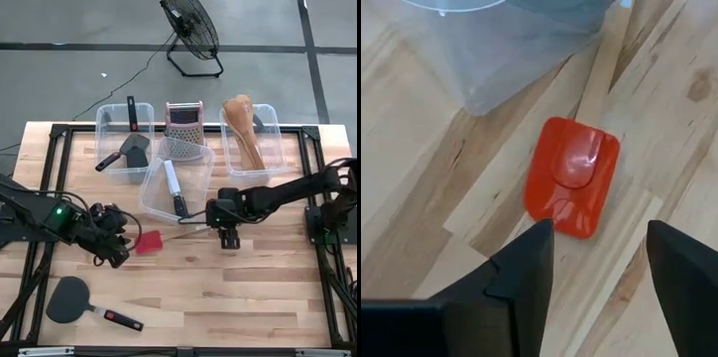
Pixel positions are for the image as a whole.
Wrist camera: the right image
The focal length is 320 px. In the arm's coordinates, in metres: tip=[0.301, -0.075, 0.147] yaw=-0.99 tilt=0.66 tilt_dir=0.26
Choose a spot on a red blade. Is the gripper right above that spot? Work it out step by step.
Red blade: pixel (572, 178)
Where the gripper would land: (541, 255)
Gap right in the picture ≈ 0.021 m
Gap up in the picture ≈ 0.057 m
Picture right, in the arm's axes = (cos(yaw), sin(yaw)) = (cos(-0.99), sin(-0.99)) = (0.549, -0.836)
Picture up, in the arm's axes = (-sin(yaw), cos(yaw)) = (0.836, 0.549)
Move = gap right × picture right + gap up × picture up = 0.021 × (0.549, -0.836) + 0.057 × (0.836, 0.549) = (0.059, 0.014) m
New position = tip + move = (0.301, -0.075) + (0.059, 0.014) = (0.360, -0.061) m
Distance to move = √(0.059² + 0.014²) = 0.061 m
Lined up (within 0.02 m)? 0.061 ≥ 0.02, so no
